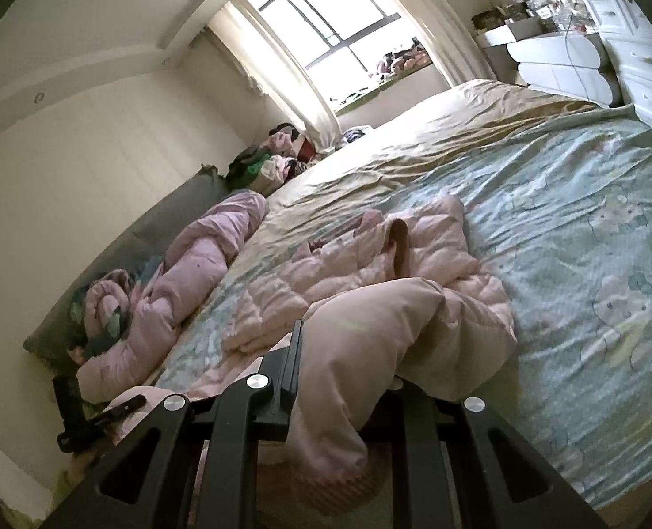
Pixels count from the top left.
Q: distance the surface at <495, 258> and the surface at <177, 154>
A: 2.77 m.
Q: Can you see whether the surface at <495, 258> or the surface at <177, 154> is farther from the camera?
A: The surface at <177, 154>.
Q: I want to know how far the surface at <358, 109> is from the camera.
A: 2.55 m.
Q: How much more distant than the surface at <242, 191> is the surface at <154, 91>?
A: 0.63 m.
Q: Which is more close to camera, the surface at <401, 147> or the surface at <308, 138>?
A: The surface at <401, 147>.
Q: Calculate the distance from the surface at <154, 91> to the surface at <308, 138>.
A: 1.92 m.
